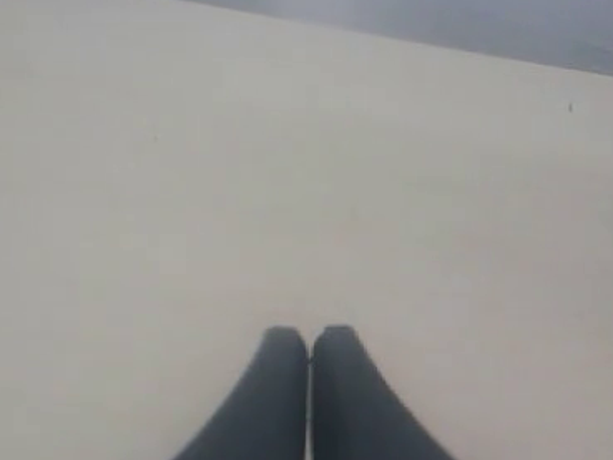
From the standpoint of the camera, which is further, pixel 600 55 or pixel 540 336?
pixel 600 55

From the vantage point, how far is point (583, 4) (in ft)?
2.767

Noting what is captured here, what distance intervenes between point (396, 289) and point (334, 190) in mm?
93

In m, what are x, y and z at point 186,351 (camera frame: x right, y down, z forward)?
(-0.055, 0.055, 0.379)

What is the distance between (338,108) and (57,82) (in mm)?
195

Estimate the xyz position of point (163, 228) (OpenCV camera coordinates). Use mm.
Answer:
(-78, -1, 448)

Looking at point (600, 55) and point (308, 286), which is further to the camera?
point (600, 55)

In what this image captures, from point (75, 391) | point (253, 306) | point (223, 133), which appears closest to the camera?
point (75, 391)

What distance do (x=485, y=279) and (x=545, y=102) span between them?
249 millimetres

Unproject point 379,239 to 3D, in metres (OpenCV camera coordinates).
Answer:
(0.042, 0.006, 0.470)

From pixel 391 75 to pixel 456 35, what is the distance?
273mm

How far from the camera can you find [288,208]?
48.0 cm

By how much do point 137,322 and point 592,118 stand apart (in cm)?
41.3

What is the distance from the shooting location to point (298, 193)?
0.494m

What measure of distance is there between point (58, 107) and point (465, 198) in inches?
10.61

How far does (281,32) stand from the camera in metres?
0.678

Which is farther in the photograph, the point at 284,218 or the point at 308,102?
the point at 308,102

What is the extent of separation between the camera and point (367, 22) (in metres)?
0.890

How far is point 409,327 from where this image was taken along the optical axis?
0.414 metres

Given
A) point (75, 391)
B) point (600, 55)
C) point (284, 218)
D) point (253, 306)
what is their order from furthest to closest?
point (600, 55), point (284, 218), point (253, 306), point (75, 391)

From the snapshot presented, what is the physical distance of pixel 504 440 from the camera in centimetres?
36.7

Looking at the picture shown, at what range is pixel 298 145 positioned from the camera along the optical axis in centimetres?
54.0

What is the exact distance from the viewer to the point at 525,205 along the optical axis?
52.3 centimetres
